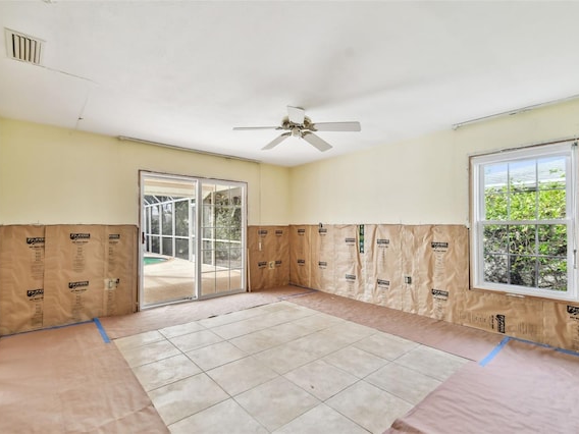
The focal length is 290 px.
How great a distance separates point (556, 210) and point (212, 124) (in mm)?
4223

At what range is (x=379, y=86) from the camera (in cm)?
284

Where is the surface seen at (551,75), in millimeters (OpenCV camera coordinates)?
(2390, -1284, 2665)

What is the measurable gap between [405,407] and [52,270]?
14.6ft

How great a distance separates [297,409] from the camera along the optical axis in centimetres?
220

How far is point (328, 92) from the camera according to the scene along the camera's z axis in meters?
2.94

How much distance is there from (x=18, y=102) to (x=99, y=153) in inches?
45.9

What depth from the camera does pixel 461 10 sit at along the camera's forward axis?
1.88 m

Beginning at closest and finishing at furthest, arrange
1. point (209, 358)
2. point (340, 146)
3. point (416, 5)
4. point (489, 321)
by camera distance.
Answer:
1. point (416, 5)
2. point (209, 358)
3. point (489, 321)
4. point (340, 146)

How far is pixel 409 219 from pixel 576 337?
2223 mm

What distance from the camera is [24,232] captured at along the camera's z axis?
3729mm

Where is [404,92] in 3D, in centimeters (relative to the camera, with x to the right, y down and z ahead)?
(117, -127, 297)

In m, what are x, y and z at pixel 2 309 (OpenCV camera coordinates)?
(-3.53, 1.13, 3.57)

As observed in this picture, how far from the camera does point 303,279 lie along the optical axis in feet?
20.5

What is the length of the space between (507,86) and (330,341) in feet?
10.6

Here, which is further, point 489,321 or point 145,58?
point 489,321

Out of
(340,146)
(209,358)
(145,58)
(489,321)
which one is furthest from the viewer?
(340,146)

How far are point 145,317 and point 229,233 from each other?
84.7 inches

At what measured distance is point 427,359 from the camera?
9.81 feet

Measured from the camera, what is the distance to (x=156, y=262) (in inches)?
428

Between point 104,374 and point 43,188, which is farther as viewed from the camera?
point 43,188

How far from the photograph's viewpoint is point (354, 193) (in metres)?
5.30
